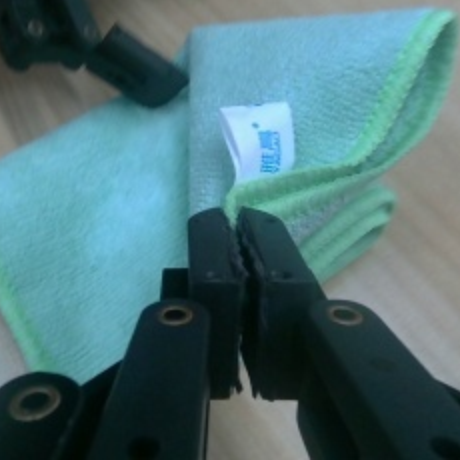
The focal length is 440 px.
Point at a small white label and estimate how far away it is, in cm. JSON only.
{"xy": [257, 125], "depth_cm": 12.6}
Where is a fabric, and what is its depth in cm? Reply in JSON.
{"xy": [71, 213], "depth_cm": 16.5}
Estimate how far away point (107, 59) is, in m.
0.173
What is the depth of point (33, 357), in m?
0.139
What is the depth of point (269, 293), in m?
0.075
